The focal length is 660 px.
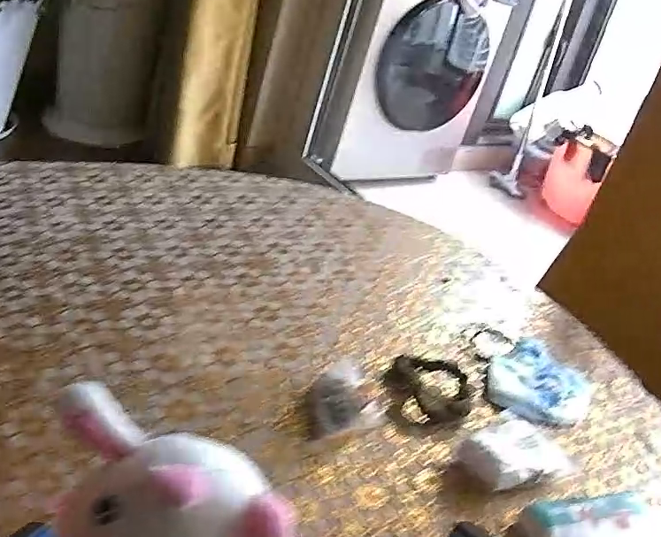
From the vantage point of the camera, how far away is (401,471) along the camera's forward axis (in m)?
0.43

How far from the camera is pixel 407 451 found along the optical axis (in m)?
0.45

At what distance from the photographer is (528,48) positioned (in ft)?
7.98

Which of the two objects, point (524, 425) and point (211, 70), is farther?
point (211, 70)

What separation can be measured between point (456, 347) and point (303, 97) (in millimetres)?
1282

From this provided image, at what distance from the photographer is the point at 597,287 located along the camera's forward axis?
0.93 meters

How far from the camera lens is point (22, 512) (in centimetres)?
31.9

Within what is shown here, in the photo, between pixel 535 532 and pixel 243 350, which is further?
pixel 243 350

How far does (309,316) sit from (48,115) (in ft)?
5.11

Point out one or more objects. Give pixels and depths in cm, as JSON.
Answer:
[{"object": "plush rabbit", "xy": [162, 535], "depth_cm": 23.8}]

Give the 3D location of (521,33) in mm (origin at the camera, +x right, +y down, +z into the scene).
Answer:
(732, -904, 2336)

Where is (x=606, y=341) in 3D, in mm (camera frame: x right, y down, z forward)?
(407, 95, 909)

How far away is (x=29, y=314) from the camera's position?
0.45m

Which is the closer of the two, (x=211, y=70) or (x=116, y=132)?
(x=211, y=70)

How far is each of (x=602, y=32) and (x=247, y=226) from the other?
2.60 meters

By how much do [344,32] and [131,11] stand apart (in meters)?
0.55

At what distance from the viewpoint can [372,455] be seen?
43.9 centimetres

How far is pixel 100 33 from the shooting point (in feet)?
5.28
